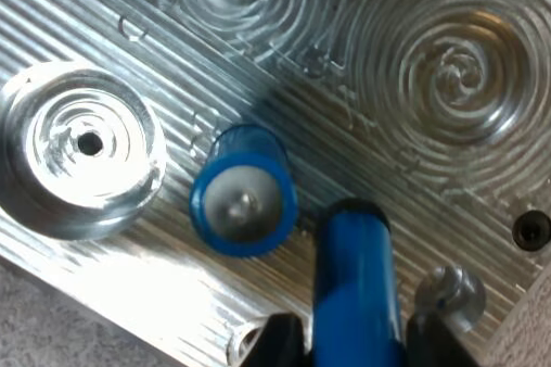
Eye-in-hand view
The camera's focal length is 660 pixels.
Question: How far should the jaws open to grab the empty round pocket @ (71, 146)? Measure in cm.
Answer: About 4.0 centimeters.

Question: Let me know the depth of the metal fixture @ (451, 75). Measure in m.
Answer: Approximately 0.155 meters.

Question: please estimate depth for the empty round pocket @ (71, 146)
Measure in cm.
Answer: About 15.0 centimeters.

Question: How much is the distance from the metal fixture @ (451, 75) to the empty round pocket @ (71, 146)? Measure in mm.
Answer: Around 89 millimeters, point to point.

